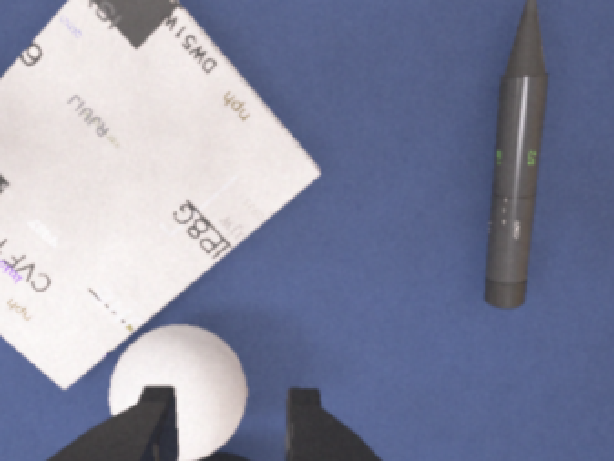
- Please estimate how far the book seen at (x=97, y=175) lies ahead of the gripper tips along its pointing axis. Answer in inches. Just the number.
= 5.8
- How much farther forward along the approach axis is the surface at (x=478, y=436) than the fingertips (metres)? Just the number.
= 0.159
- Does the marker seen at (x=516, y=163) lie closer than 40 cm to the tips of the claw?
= Yes
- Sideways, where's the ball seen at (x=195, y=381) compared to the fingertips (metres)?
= left by 0.025
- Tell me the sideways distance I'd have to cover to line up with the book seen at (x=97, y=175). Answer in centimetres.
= left by 7.2
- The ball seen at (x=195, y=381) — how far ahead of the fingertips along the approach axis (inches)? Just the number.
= 4.2
